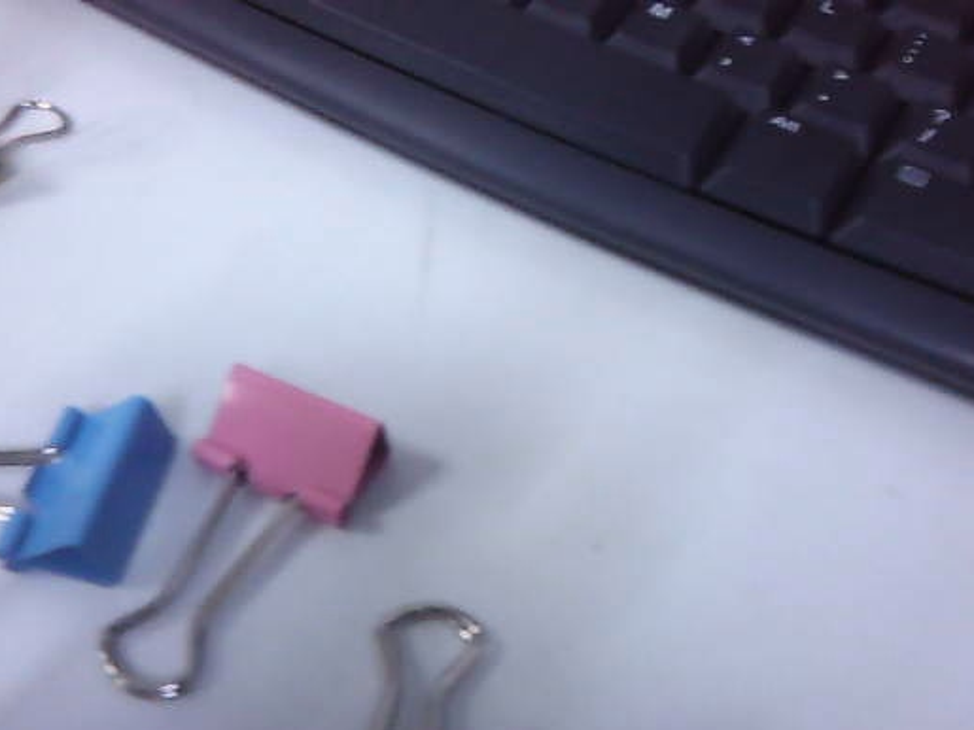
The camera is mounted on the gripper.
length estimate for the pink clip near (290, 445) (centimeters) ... 2.5
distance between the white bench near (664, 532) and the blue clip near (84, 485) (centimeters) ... 8.5
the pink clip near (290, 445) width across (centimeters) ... 1.6
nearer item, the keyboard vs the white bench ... white bench
